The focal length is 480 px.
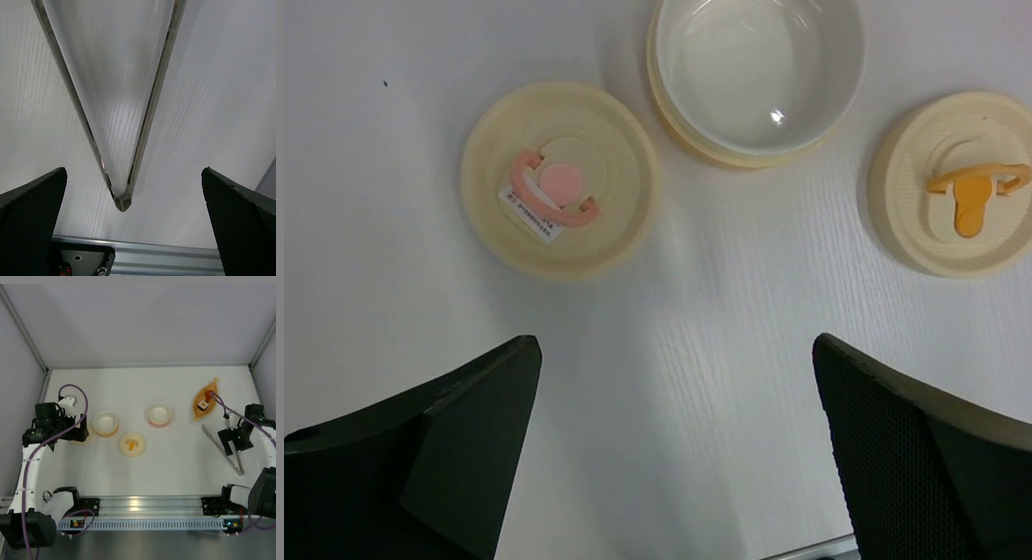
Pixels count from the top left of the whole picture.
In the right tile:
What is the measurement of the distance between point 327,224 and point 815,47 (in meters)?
0.308

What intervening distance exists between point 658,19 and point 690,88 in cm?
4.9

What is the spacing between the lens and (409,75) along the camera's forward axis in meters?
0.281

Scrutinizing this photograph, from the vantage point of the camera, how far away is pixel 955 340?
317 millimetres

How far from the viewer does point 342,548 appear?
2.66 inches

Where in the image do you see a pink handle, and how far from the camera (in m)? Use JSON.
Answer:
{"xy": [551, 211], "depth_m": 0.254}

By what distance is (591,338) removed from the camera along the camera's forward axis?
304 millimetres

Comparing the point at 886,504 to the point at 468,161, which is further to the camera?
the point at 468,161

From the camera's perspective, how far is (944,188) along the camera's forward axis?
287mm

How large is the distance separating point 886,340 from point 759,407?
3.79 inches

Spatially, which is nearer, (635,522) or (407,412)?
(407,412)

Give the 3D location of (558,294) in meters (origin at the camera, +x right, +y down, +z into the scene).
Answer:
(-0.062, 0.009, 0.300)

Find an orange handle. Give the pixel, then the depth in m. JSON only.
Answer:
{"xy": [963, 180], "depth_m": 0.284}

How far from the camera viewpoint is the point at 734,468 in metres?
0.320

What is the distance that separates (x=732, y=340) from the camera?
30.9 centimetres

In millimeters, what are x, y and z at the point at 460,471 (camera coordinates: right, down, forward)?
(-41, 39, 97)

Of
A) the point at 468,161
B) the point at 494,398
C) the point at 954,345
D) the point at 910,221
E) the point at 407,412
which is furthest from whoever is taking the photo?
the point at 954,345

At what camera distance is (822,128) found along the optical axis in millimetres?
247

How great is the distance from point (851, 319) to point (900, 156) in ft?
0.351
